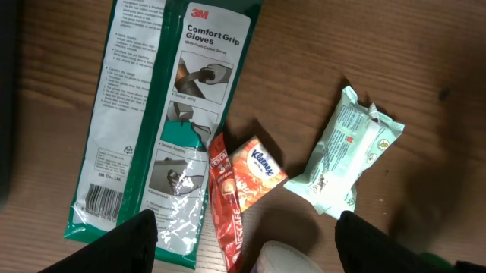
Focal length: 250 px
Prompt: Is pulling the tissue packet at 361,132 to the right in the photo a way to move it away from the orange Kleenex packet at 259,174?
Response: yes

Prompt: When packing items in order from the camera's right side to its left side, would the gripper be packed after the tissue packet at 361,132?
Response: yes

